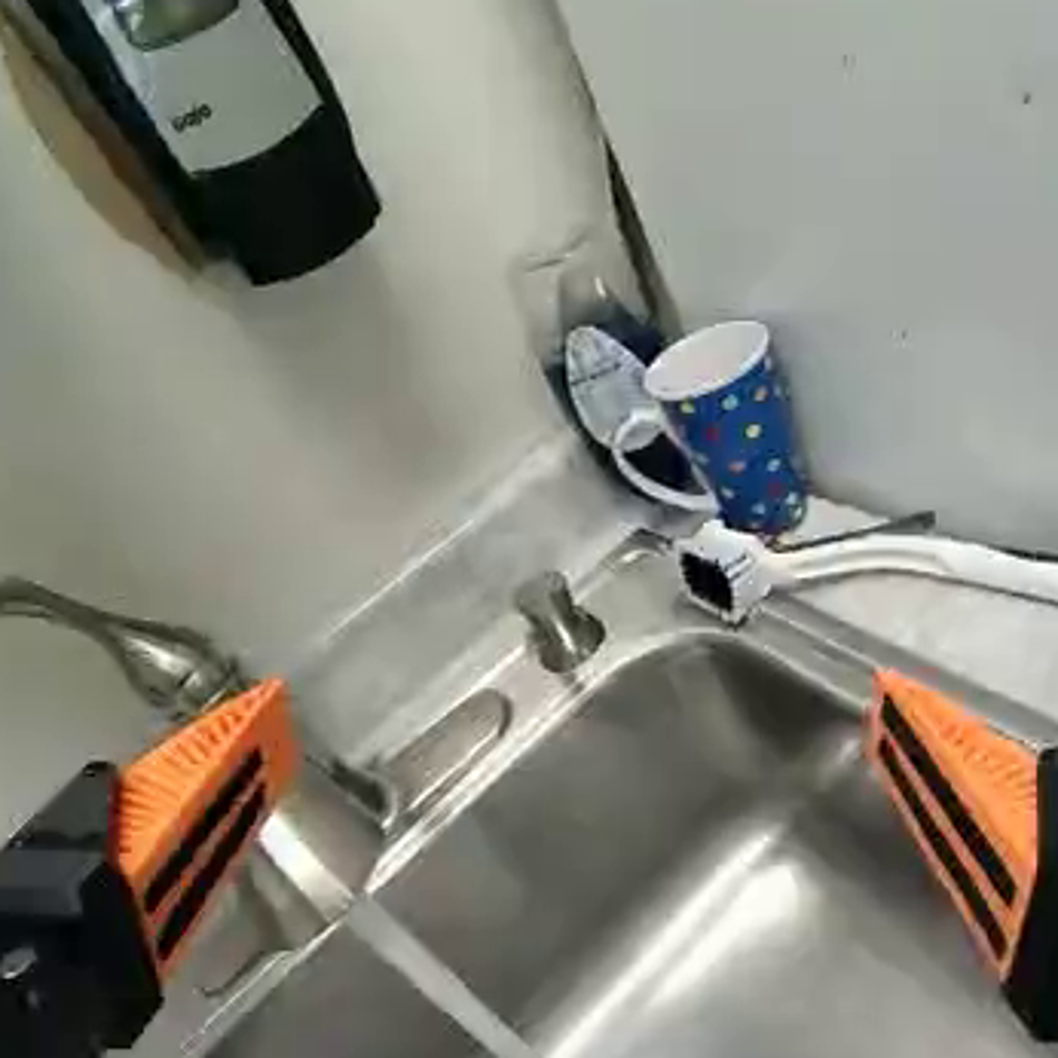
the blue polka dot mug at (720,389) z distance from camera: 18 in
